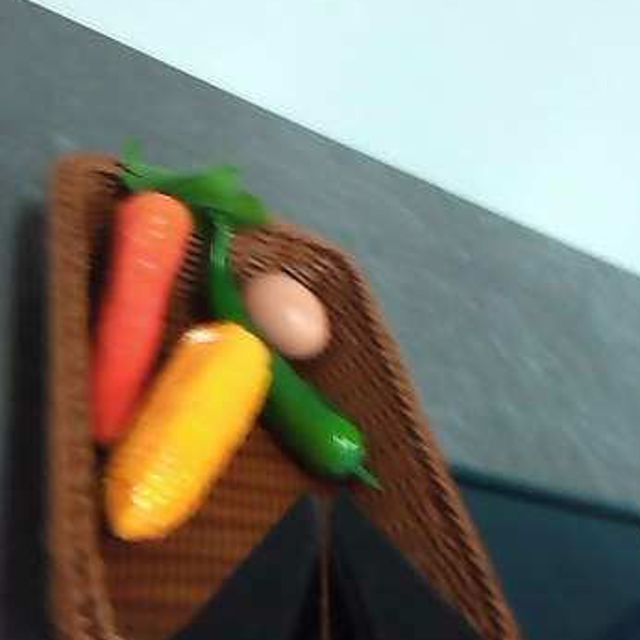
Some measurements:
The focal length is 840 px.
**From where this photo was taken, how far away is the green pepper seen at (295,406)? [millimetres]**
430 millimetres.

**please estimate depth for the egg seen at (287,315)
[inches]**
18.6 inches.

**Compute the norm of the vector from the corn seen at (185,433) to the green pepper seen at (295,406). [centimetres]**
9.6 centimetres.

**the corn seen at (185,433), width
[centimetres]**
4.7 centimetres.

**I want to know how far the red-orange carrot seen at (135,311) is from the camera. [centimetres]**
39.6 centimetres.

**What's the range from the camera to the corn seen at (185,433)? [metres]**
0.343 metres.

